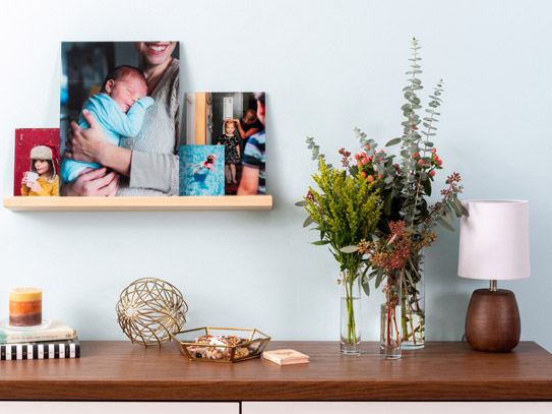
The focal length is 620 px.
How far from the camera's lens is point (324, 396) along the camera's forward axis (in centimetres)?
156

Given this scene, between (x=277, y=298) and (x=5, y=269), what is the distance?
89 centimetres

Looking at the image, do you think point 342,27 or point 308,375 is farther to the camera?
point 342,27

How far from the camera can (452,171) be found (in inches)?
80.2

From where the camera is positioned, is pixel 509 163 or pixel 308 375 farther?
pixel 509 163

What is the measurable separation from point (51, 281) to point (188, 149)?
0.62 m

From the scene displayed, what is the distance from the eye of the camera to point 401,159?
202 cm

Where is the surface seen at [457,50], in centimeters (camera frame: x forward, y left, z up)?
(204, -60, 51)

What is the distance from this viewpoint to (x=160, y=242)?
6.69 feet

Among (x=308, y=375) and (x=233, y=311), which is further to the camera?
(x=233, y=311)

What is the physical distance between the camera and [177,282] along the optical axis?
6.69ft

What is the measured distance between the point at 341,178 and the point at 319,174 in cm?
25

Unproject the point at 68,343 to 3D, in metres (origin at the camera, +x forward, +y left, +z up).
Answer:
(1.80, 0.60, -0.39)

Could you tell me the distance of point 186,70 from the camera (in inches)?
80.2

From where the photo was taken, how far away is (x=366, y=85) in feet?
6.67

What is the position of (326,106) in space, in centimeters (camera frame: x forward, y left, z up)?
(204, -17, 33)

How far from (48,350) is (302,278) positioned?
2.62ft

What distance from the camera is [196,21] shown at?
2.03 m

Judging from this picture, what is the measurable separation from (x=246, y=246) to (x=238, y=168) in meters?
0.26

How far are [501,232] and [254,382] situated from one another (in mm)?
824

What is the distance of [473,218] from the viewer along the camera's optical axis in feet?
6.00
